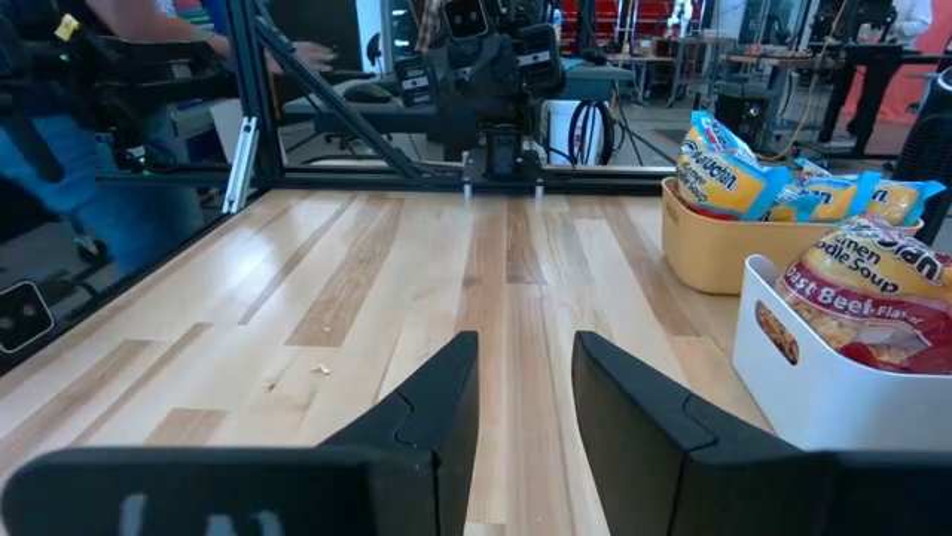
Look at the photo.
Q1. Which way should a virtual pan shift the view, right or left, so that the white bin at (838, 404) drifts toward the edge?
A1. left

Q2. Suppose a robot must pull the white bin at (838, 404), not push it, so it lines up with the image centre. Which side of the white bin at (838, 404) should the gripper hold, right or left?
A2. left

